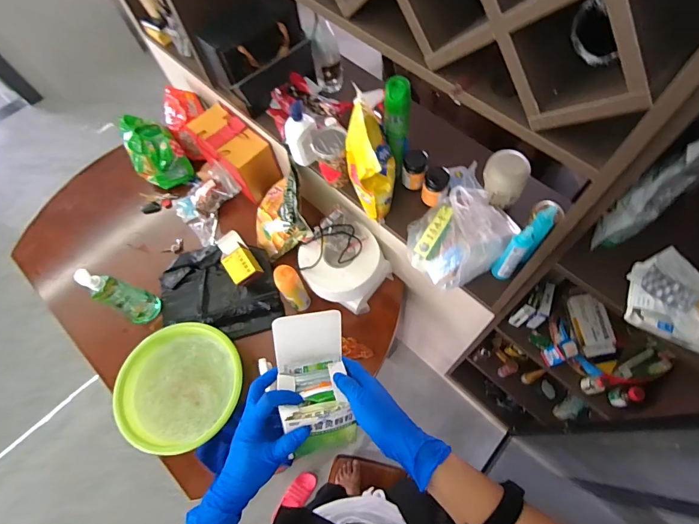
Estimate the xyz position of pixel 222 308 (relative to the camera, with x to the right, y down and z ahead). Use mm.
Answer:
(-388, 147, 1202)

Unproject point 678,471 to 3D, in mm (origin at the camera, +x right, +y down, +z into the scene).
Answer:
(806, 514, 851)

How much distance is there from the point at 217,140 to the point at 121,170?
0.54m

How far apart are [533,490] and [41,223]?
6.850ft

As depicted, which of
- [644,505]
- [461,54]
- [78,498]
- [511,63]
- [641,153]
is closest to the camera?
[641,153]

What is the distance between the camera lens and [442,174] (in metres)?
0.96

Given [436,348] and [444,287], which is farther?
[436,348]

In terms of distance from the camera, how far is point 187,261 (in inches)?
49.82

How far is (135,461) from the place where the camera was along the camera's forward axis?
161.7 centimetres

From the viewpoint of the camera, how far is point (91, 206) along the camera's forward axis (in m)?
1.52

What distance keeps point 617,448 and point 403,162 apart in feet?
3.36

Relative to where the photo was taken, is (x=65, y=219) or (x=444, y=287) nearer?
(x=444, y=287)

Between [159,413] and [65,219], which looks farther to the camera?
[65,219]

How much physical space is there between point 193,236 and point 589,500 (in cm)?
177.9

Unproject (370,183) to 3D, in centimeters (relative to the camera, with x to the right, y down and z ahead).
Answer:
(5.3, -18.4, 90.4)

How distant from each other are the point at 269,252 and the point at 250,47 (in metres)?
0.59

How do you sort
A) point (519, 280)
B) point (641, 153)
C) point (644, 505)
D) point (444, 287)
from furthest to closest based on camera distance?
1. point (644, 505)
2. point (444, 287)
3. point (519, 280)
4. point (641, 153)

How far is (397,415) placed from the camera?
422 mm

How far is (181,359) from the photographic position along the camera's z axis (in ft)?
3.54

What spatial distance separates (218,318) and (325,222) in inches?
17.16

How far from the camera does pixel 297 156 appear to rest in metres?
1.06

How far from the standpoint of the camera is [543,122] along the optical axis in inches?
17.98

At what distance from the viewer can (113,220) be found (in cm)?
163.6
